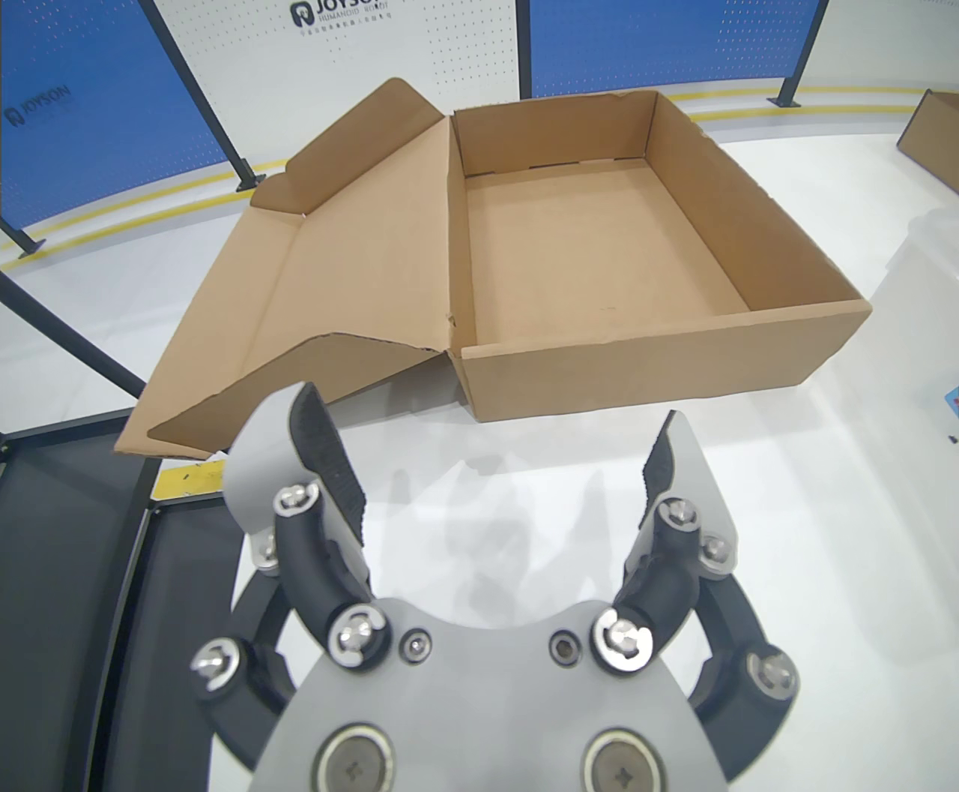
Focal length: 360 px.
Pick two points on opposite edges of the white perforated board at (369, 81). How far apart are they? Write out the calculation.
Actual span ≈ 129.0 cm
Opposite edges: (198, 81), (517, 81)
Span in pixels = 517 − 198 = 319 px
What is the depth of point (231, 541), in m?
0.347
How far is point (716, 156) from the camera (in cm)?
26.5
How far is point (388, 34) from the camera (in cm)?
129.0
